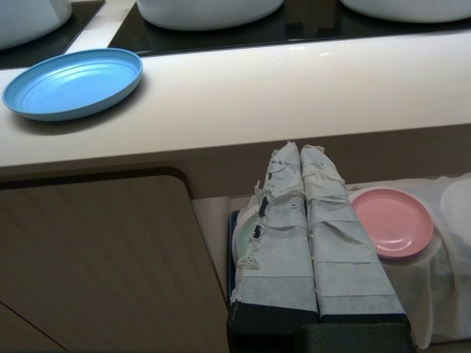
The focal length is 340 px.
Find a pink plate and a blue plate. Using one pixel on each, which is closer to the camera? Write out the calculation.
Pink plate: pixel (394, 217), depth ≈ 81.6 cm
Blue plate: pixel (84, 80), depth ≈ 53.5 cm
Depths: 53.5 < 81.6
Closer to the camera: blue plate
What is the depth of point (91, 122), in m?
0.457
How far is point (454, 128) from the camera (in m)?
0.419
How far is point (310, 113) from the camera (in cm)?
44.6
